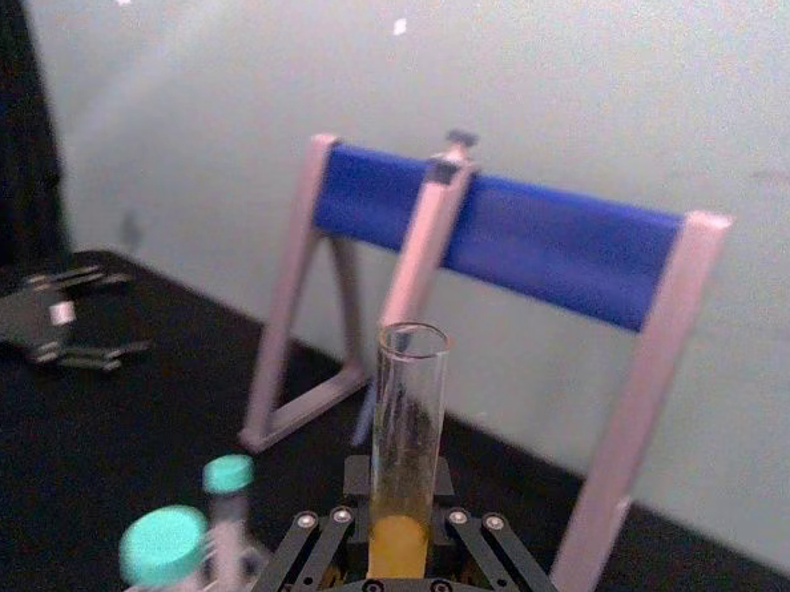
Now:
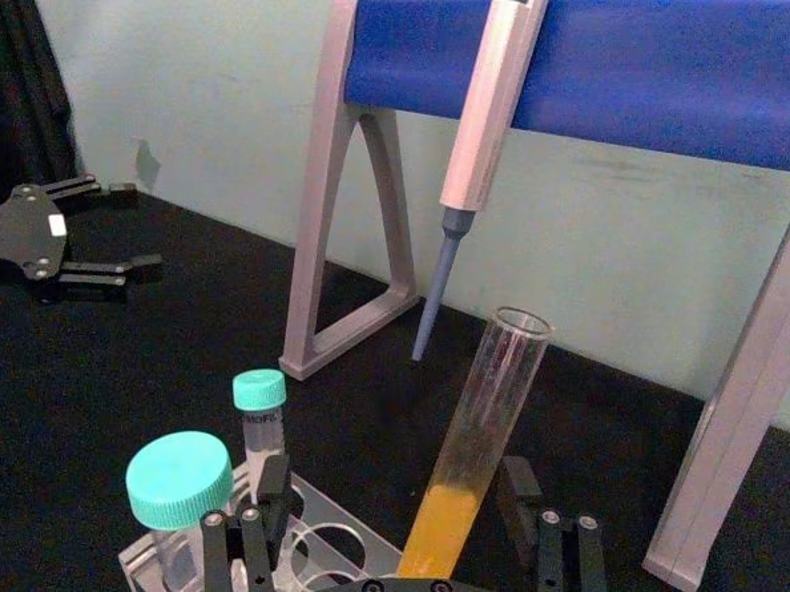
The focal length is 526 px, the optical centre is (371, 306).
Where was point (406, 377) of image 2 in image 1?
[354, 453]
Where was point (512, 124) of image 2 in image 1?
[442, 265]
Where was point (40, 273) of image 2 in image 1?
[50, 354]
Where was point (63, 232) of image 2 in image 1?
[69, 318]
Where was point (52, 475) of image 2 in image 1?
[36, 532]
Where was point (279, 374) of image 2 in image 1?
[248, 458]
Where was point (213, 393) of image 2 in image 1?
[185, 461]
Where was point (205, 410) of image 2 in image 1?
[179, 478]
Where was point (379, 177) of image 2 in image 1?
[341, 280]
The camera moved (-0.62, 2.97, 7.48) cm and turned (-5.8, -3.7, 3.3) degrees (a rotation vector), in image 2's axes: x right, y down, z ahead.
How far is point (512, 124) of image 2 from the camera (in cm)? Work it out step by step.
In image 1: (442, 265)
Lens distortion: small
With the camera's turn undone = (442, 265) rotated by (5.8, 3.7, -3.3) degrees = (474, 205)
Disparity in y = 205 - 124 = 81 px
Pixels from centre = 205 - 306 = -101 px
Depth = (focal length * move down - pixels from centre * move ahead) / disparity = (526 * 2.97 - (-101) * 7.48) / 81 = (1562.22 - (-755.48)) / 81 = 2317.7 / 81 = 28.6 cm
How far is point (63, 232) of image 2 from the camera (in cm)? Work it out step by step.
In image 1: (69, 318)
Lens distortion: small
With the camera's turn undone = (69, 318) rotated by (5.8, 3.7, -3.3) degrees = (112, 281)
Disparity in x = 112 - 63 = 49 px
Pixels from centre = 112 - 371 = -259 px
Depth = (focal length * move right - pixels from centre * move ahead) / disparity = (526 * (-0.62) - (-259) * 7.48) / 49 = (-326.12 - (-1937.32)) / 49 = 1611.2 / 49 = 32.9 cm
